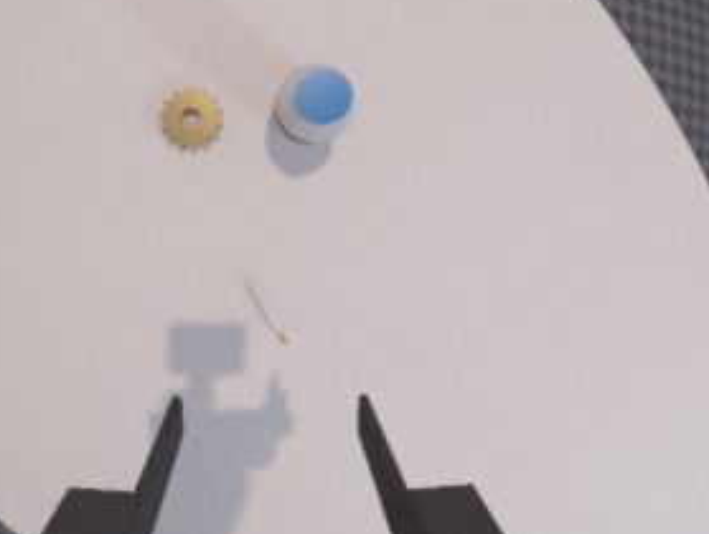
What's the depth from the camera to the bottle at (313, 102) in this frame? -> 27.9 cm
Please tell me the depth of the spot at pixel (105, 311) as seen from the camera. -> 38.8 cm
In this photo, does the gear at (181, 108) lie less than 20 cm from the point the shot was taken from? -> no
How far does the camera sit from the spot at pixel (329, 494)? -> 45.2 cm
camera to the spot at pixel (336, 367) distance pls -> 42.9 cm
